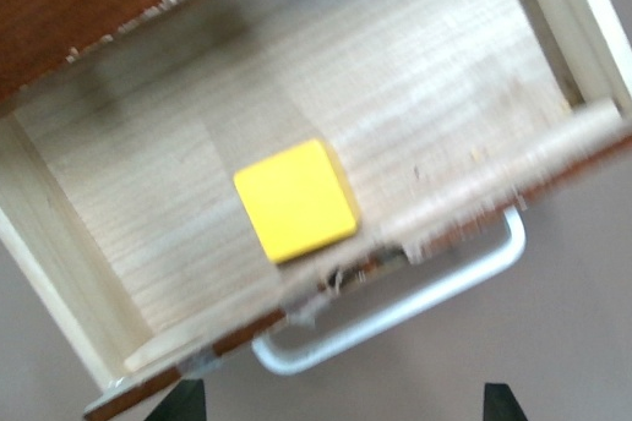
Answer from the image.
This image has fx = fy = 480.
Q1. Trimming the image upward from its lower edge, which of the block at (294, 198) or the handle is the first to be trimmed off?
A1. the handle

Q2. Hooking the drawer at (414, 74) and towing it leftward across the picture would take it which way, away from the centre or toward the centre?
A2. toward the centre

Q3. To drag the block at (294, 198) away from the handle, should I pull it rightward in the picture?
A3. no

